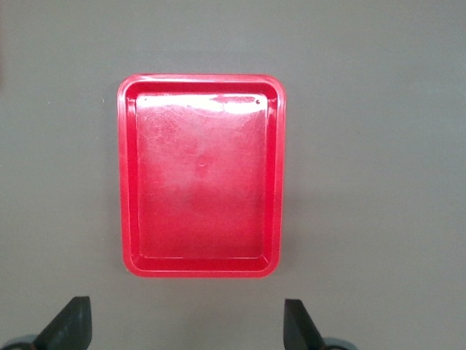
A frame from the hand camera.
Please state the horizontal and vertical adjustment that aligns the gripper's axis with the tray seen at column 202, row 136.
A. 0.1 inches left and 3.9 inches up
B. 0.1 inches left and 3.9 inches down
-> A
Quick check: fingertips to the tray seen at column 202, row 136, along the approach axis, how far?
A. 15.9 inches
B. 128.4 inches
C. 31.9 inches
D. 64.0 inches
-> A
